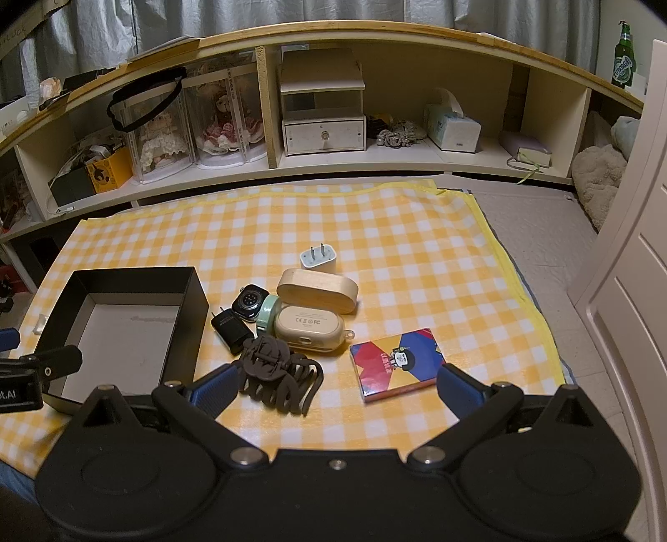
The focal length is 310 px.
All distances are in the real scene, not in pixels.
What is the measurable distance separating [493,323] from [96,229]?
677 mm

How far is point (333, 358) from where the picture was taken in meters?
0.32

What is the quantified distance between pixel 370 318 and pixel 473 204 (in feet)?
0.83

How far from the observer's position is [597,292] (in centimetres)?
33.8

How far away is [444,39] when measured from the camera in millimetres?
382

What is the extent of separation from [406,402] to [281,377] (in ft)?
0.41

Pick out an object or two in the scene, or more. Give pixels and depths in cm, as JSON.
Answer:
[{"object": "colourful card pack", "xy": [397, 363], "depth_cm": 29.8}, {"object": "yellow checked cloth", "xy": [417, 232], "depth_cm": 43.4}]

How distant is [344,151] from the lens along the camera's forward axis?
0.61m

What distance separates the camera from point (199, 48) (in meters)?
0.37

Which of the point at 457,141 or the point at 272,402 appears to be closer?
the point at 272,402

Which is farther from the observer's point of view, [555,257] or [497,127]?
[497,127]

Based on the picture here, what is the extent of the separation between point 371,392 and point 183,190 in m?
0.56

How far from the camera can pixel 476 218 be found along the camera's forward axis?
1.398 feet

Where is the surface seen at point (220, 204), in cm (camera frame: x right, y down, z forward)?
(-19.9, -14.3, 47.5)

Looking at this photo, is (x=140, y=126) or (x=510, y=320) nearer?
(x=510, y=320)

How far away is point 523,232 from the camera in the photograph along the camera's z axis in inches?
18.77

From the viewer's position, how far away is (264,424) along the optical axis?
27.4 cm

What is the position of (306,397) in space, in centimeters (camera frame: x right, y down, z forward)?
(-3.2, 10.4, 28.8)
